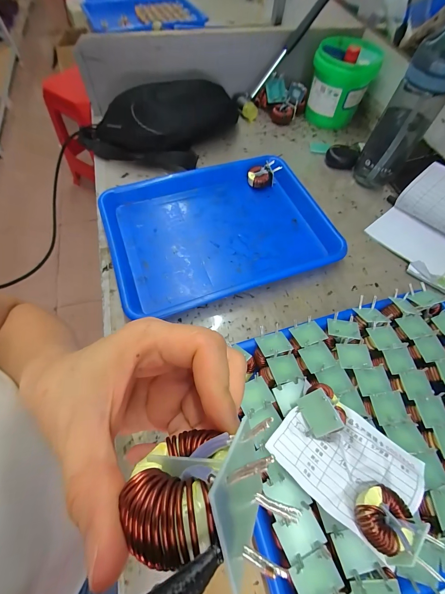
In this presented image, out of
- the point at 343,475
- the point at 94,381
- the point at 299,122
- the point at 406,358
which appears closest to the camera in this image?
the point at 94,381

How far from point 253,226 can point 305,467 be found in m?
0.334

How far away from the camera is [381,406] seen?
0.269m

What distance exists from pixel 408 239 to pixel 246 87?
1.579 ft

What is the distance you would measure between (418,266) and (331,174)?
236 millimetres

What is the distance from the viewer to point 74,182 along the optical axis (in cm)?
164.1

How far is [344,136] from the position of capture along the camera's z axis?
55.6cm

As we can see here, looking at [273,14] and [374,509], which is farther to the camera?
[273,14]

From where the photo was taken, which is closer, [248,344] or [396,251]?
[248,344]

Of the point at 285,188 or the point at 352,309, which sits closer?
the point at 352,309

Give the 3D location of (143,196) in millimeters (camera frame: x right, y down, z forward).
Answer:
(-137, -173, 450)

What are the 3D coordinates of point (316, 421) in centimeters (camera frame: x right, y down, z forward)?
(8.5, 11.3, 23.6)

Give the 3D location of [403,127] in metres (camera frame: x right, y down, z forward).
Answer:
(0.280, -0.261, 0.401)

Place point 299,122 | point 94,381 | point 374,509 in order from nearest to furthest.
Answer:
point 94,381 → point 374,509 → point 299,122

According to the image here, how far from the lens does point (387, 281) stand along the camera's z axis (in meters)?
0.394

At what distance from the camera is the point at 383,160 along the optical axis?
450 mm

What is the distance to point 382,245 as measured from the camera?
423 millimetres

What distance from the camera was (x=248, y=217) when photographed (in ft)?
1.440

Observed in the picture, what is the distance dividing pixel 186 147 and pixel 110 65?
23.0 cm

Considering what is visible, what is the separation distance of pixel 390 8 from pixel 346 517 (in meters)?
0.827

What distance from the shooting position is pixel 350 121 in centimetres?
57.7

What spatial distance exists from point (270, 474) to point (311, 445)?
0.047 meters

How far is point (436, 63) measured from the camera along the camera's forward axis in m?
0.323
